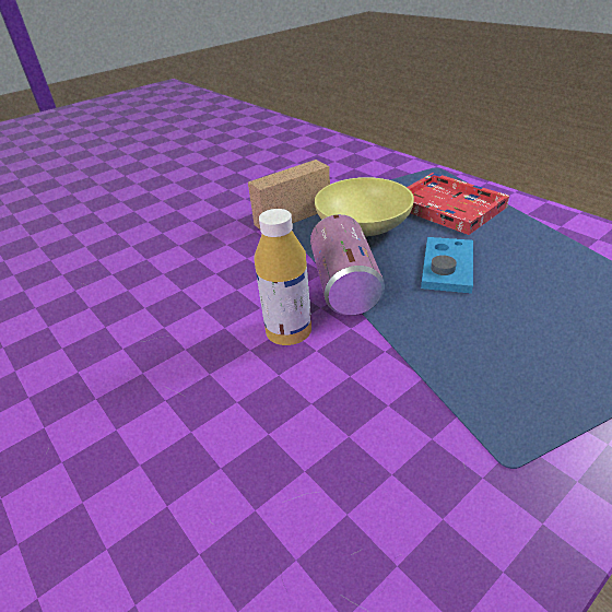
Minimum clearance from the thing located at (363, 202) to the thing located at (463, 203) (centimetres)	1.5
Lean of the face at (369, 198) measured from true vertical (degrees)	47
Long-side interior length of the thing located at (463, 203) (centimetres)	11.7
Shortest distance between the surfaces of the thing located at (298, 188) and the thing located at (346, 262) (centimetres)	10.2
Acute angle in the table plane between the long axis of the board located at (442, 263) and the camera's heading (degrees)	18
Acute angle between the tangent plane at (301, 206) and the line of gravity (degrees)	0
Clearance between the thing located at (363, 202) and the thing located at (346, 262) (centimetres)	0.8
